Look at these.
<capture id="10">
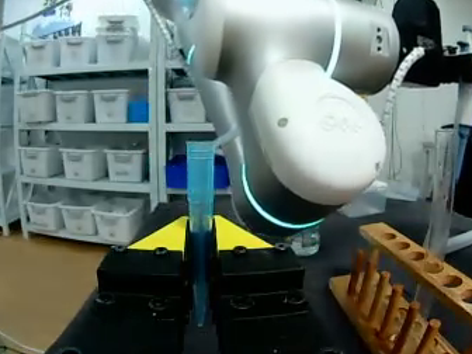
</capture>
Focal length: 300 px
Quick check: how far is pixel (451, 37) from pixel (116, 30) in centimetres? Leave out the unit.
337.1

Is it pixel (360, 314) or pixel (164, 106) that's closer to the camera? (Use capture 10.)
pixel (360, 314)

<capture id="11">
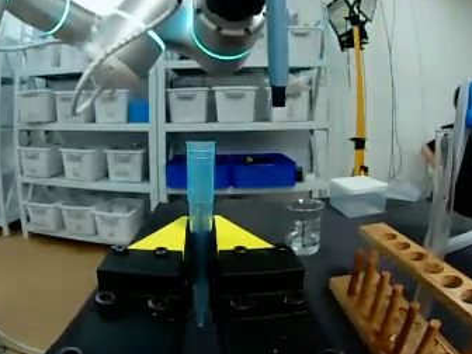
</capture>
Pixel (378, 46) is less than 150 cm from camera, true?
No

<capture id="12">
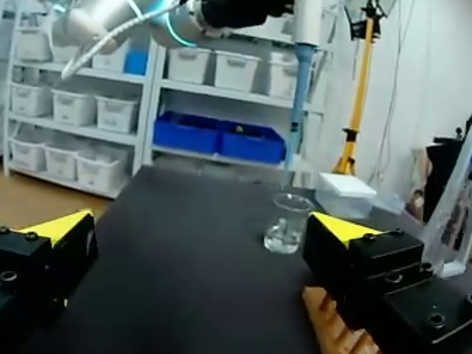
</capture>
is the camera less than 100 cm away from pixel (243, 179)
No

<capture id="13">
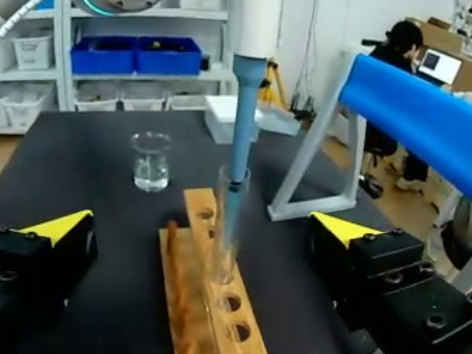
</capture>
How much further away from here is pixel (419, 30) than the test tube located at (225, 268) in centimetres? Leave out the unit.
116.7

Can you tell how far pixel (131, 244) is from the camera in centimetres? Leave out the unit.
38.7

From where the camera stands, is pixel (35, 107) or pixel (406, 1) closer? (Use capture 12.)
pixel (35, 107)

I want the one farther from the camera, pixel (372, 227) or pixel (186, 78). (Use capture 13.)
pixel (186, 78)

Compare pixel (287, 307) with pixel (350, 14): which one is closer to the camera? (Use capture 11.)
pixel (287, 307)

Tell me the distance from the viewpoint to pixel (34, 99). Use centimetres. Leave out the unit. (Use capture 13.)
167.4

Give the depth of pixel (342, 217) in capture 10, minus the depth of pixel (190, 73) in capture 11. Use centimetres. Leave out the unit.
-155.2

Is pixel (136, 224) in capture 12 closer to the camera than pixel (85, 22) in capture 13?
Yes

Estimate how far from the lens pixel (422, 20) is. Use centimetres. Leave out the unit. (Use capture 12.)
221.0

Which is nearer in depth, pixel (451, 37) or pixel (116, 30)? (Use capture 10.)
pixel (116, 30)

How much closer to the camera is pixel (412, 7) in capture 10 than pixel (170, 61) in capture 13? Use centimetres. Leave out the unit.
144.5

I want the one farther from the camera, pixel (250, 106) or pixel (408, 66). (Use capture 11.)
pixel (408, 66)

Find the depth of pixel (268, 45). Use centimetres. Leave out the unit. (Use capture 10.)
21.0

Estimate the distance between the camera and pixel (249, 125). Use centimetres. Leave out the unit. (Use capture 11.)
188.0

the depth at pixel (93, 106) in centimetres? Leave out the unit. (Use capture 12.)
191.2

